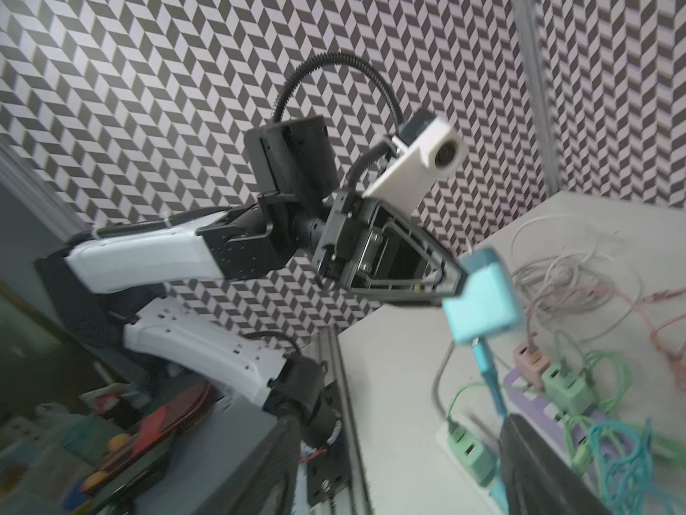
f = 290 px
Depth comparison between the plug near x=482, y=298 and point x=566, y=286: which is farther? point x=566, y=286
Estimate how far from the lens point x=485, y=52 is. 627 mm
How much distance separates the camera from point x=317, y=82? 611 mm
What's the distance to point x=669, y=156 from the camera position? 447 mm
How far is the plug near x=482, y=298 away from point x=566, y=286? 403 mm
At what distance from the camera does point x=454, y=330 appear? 164 mm
